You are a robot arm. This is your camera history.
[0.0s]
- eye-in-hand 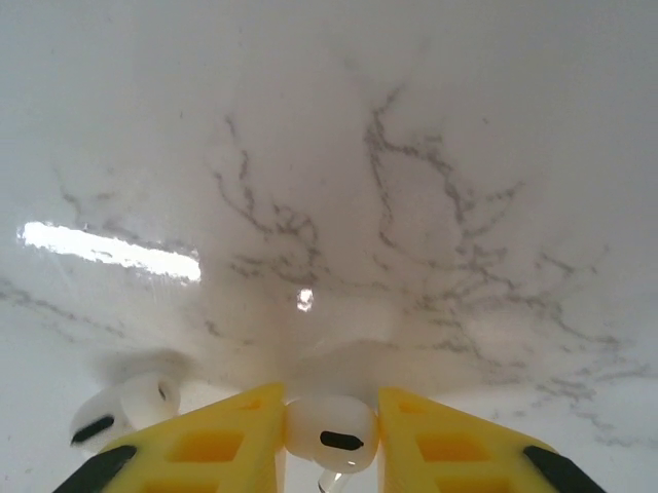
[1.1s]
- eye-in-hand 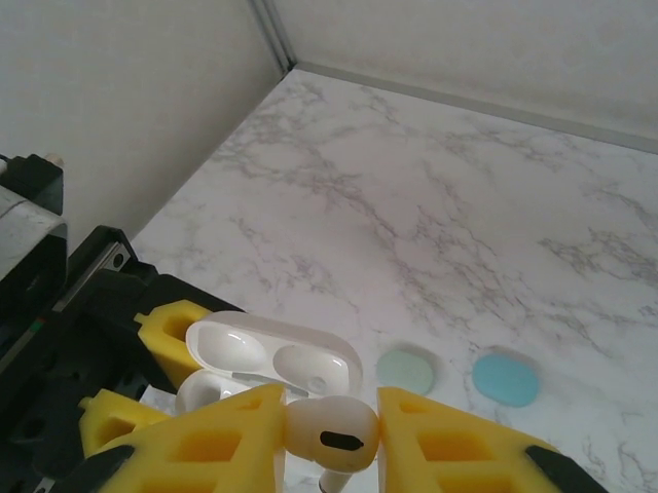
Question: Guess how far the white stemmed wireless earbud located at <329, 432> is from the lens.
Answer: 8.2 cm

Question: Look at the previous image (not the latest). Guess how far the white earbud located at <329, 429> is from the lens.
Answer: 8.3 cm

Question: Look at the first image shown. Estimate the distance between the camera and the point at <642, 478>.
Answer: 11.4 cm

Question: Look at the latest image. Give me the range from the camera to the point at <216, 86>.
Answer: 76.5 cm

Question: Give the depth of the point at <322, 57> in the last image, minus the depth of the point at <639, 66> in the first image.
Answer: 72.1 cm

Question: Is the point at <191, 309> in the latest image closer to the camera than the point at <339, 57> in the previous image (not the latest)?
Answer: No

